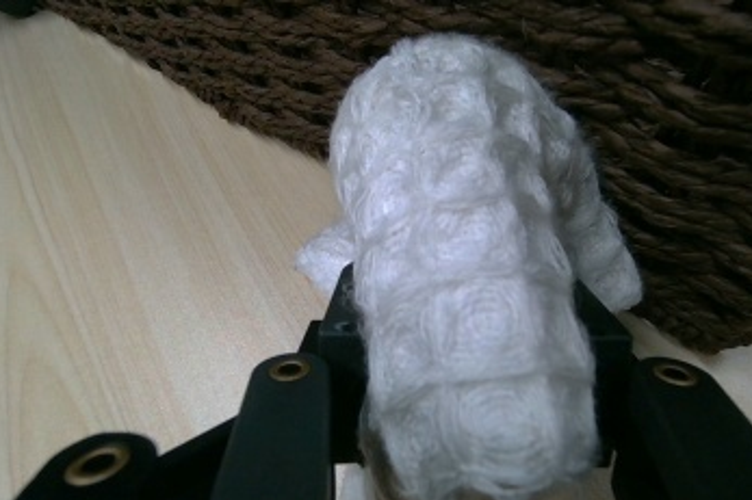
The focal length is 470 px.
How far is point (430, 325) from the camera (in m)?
0.06
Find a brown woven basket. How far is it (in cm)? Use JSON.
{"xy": [711, 89], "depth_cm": 6.8}
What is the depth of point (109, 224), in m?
0.17
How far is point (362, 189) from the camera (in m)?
0.08
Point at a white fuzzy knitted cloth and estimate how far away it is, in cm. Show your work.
Position in the image: (475, 224)
Endpoints: (381, 62), (558, 481)
Size in pixels = √((558 - 381)² + (481 - 62)²) = 455 px
Actual size ≈ 6.8 cm
Depth = focal length × actual size / size in pixels = 470 × 6.8 / 455 = 7.0 cm
